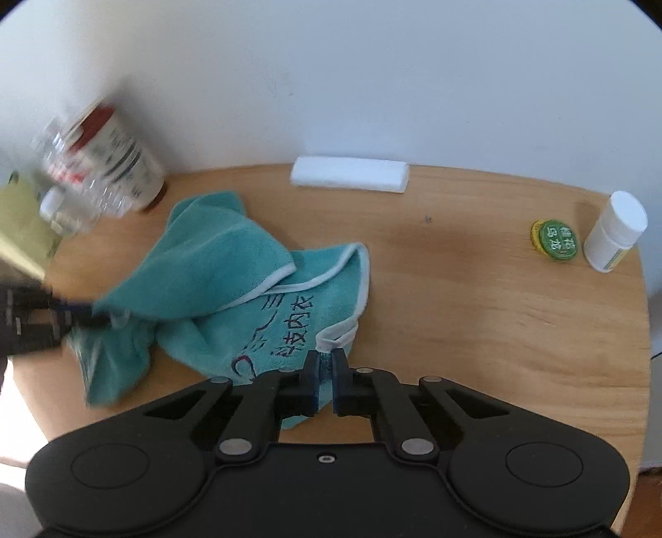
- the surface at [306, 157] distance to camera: 322 mm.
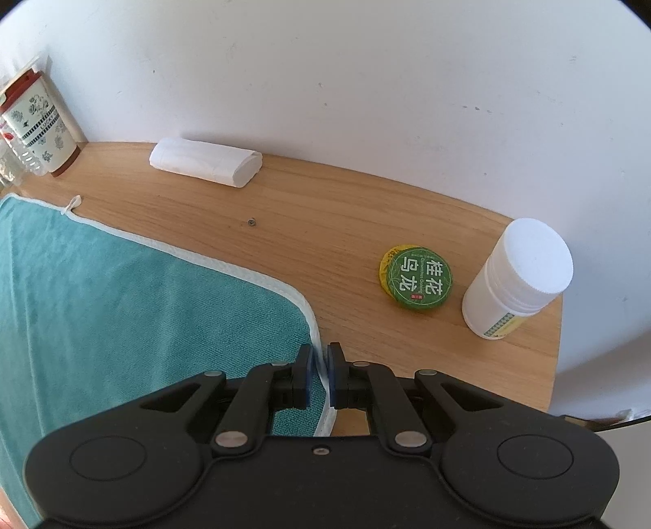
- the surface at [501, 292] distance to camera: 110 mm.
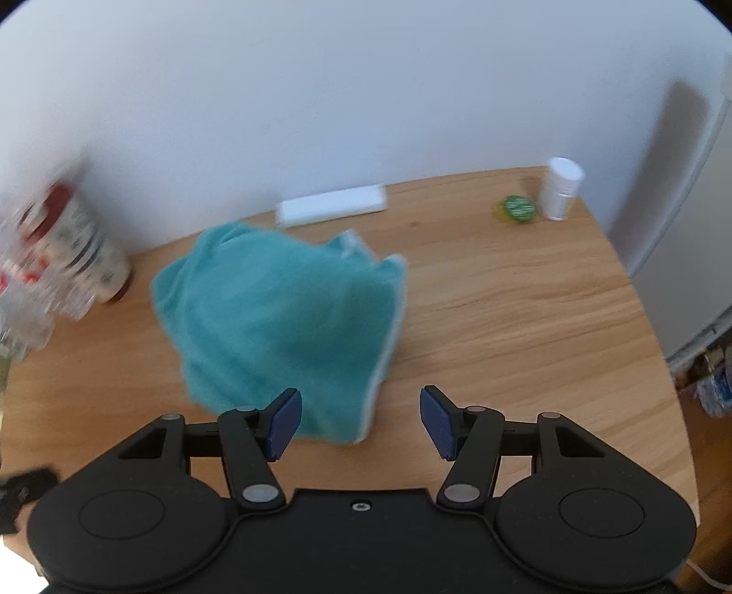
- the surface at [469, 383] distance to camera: 278 mm.
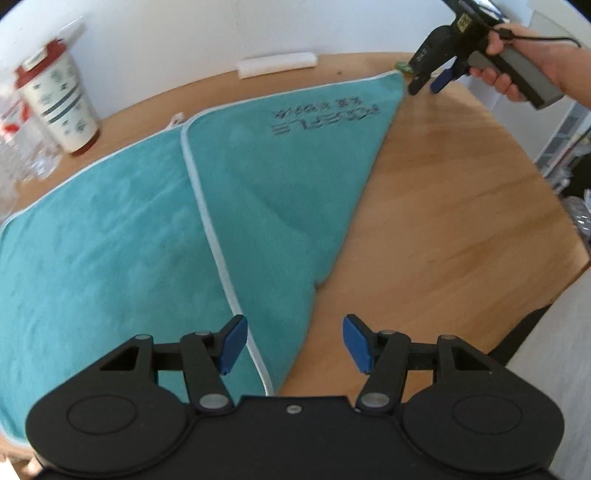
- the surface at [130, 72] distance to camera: 300 mm.
